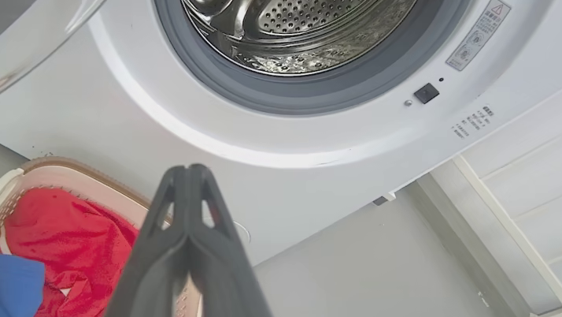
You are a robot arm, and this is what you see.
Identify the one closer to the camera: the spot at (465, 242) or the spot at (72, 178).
spot at (72, 178)

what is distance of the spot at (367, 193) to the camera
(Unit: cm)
60.7

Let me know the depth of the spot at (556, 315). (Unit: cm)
157.1

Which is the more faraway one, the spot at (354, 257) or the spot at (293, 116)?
spot at (354, 257)

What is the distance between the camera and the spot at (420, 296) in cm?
132.5

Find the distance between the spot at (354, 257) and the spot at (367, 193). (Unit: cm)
61.2

